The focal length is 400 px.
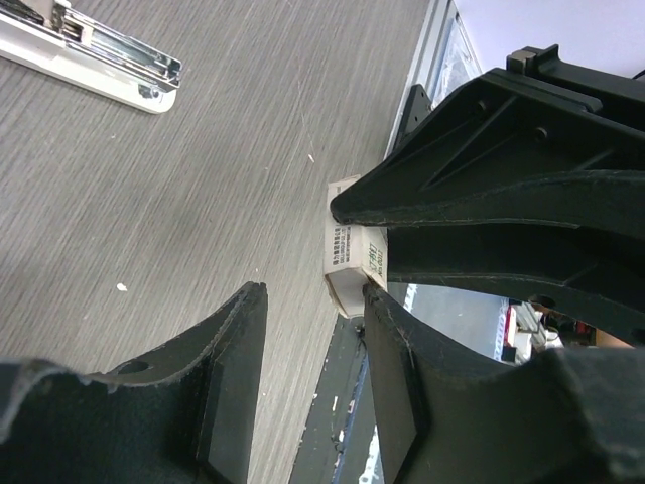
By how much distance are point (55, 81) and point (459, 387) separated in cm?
22.9

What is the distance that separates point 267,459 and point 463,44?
0.625 meters

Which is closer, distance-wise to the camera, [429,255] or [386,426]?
[386,426]

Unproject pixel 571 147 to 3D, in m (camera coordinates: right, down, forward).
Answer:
(0.082, -0.032, 0.129)

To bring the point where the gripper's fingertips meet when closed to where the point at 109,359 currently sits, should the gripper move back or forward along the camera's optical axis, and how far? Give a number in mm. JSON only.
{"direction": "forward", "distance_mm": 60}

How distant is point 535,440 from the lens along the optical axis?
39mm

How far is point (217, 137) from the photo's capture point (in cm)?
26.5

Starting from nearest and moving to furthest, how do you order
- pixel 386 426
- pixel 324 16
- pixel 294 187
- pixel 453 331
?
pixel 386 426
pixel 294 187
pixel 324 16
pixel 453 331

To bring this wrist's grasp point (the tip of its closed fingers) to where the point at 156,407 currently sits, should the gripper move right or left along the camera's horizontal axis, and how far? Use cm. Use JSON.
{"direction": "left", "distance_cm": 1.7}

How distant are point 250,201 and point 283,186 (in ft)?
0.122

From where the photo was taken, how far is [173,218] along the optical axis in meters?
0.240

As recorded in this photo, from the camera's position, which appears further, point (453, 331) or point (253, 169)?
point (453, 331)

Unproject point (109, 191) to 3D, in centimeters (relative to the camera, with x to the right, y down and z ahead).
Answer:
(-11.5, -2.8, 21.1)

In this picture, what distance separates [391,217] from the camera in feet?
0.485

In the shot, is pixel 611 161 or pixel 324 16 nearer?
pixel 611 161

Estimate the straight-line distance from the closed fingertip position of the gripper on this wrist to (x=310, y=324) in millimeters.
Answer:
192

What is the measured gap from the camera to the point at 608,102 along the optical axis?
129mm

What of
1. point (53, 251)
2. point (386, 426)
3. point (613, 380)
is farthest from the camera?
point (53, 251)

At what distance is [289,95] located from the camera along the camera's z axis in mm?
320

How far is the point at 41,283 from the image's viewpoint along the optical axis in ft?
0.612

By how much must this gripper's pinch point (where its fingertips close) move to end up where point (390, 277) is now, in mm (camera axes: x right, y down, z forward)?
(32, -4, 20)

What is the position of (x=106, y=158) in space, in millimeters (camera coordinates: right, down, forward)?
(-116, -46, 210)

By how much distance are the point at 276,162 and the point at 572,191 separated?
0.739 ft

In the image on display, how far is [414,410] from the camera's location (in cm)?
7.1

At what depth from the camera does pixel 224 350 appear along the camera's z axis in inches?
3.29

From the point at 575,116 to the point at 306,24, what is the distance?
0.905 ft

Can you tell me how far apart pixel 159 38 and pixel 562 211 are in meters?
0.235
